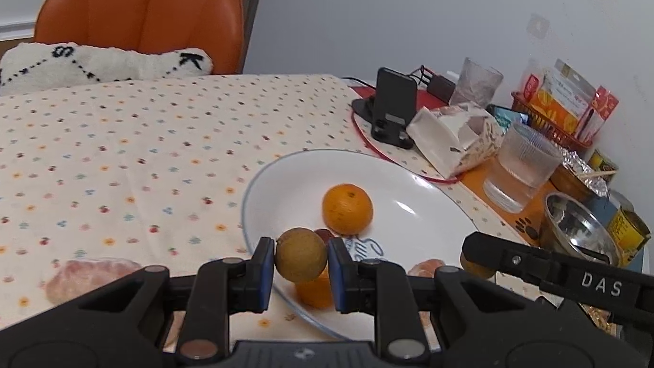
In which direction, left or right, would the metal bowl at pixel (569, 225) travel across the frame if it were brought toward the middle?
left

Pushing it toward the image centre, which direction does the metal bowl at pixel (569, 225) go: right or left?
left

